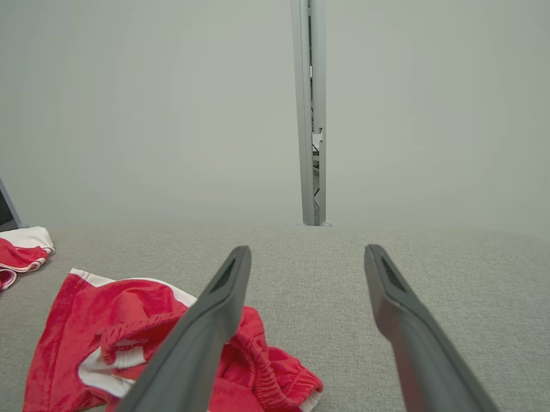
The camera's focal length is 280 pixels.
[INFO] point <173, 70> camera range (meters): 0.688
[INFO] depth reading for point <389, 209> (meters): 0.736
[INFO] sensor-to-point <65, 259> distance (meters): 0.435
